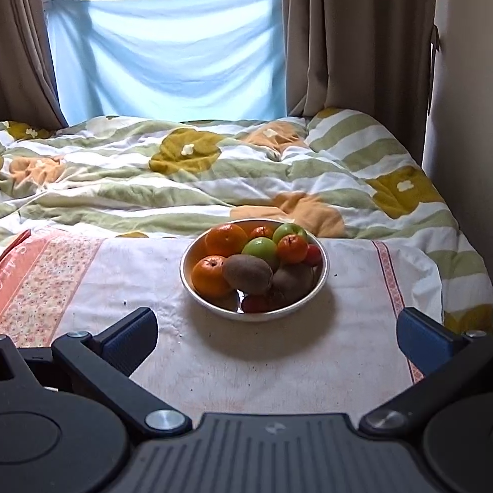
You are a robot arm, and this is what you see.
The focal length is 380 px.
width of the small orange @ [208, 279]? Approx. 4.2 centimeters.
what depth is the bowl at Approx. 47.2 centimeters.
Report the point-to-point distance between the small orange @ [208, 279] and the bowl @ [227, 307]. Approx. 4.4 centimeters.
